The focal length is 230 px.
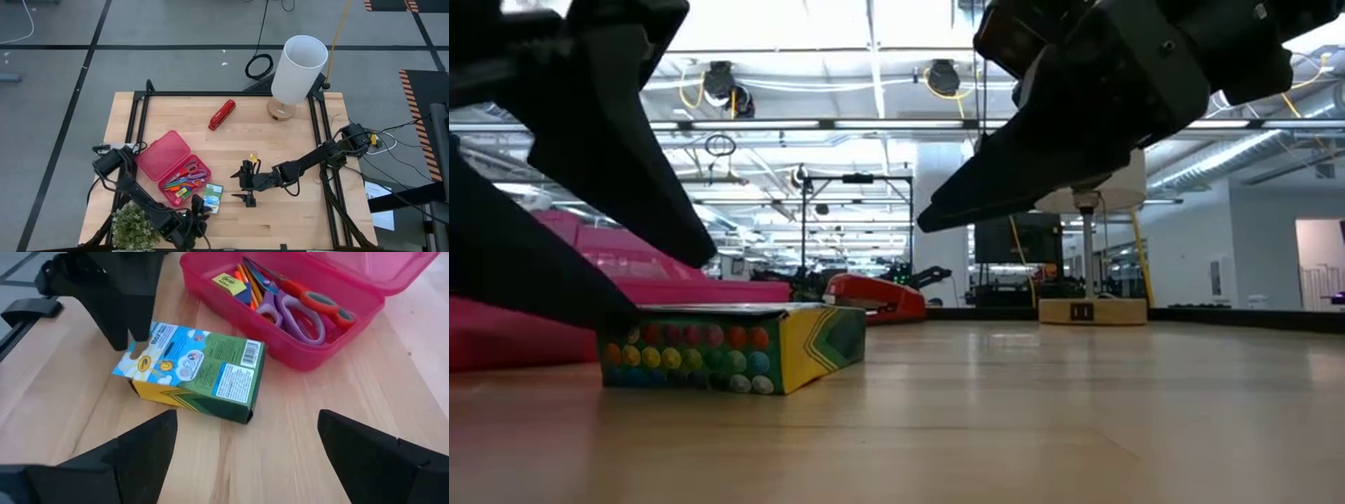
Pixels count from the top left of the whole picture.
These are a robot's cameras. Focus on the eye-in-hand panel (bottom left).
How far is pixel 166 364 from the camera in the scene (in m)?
0.19

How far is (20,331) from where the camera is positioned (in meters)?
0.25

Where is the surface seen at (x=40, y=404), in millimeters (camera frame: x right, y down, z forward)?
(-159, 23, 194)

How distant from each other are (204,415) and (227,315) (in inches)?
4.83

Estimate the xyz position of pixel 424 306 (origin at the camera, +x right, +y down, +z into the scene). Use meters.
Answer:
(0.262, -0.095, 0.296)

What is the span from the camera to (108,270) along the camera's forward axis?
0.538 feet

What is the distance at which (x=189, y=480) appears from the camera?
0.16 m

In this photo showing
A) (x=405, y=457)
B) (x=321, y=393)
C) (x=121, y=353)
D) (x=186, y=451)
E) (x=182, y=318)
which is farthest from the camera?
(x=182, y=318)

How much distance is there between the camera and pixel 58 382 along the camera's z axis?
20.9cm

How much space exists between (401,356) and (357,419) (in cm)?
10.7

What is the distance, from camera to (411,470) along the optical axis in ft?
0.20

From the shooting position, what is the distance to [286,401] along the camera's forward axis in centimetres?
20.2

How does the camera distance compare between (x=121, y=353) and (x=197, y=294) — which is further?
(x=197, y=294)

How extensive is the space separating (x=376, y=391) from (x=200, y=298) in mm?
219

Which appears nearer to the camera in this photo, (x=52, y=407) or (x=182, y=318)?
(x=52, y=407)

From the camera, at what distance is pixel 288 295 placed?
0.859 ft

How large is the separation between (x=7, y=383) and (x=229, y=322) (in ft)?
0.74
